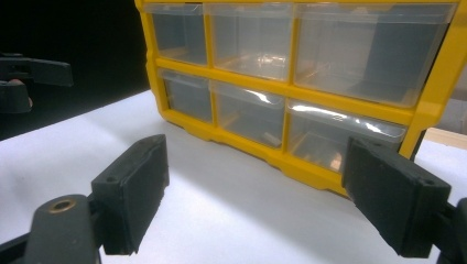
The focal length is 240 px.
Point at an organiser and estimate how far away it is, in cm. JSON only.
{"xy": [284, 77], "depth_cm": 27.4}
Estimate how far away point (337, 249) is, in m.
0.227
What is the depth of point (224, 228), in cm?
25.2
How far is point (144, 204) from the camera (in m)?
0.070
